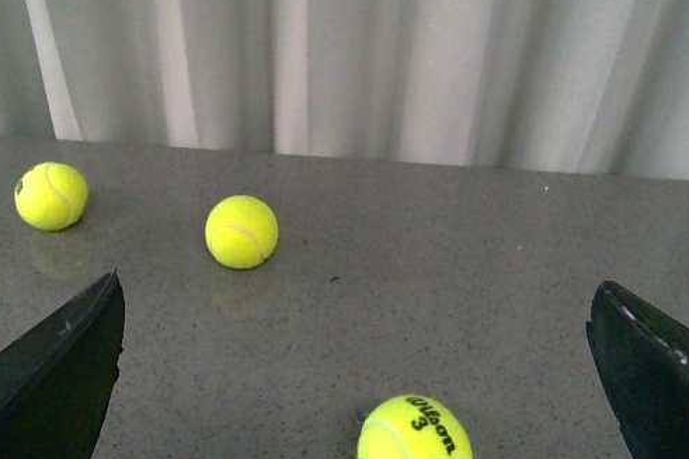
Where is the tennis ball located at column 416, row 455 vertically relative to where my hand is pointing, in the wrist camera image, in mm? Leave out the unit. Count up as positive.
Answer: -214
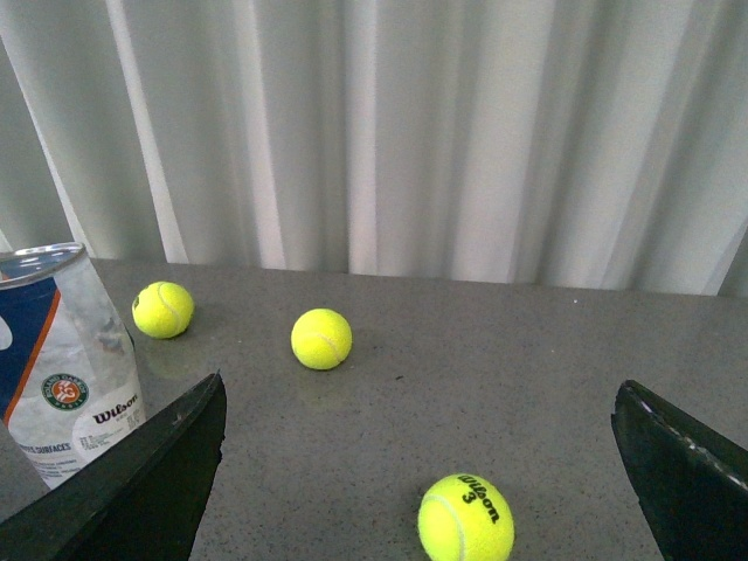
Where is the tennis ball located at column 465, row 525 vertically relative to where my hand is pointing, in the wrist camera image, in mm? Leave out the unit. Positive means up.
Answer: -213
